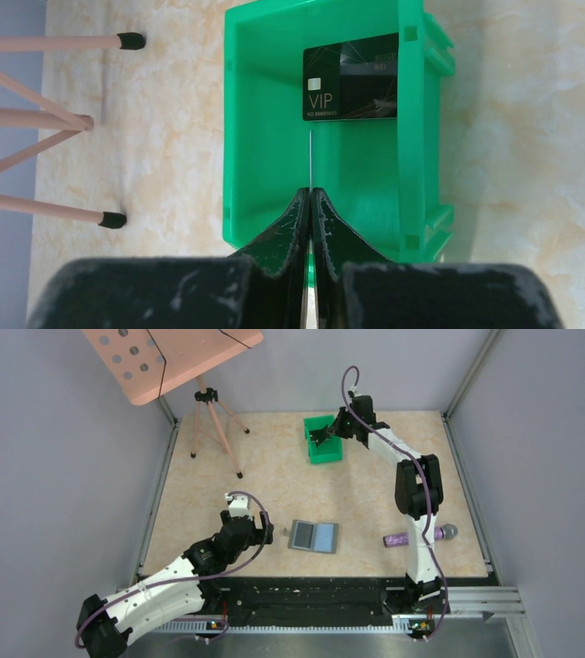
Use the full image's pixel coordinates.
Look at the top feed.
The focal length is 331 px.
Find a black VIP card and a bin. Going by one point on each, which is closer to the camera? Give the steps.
Black VIP card: pixel (350, 77), depth ≈ 22.2 cm
Bin: pixel (241, 115), depth ≈ 19.9 cm
Comparison: 19.9 < 22.2
Closer: bin
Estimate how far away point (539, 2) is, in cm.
18.2
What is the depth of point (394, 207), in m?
0.222
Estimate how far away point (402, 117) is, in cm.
14.3
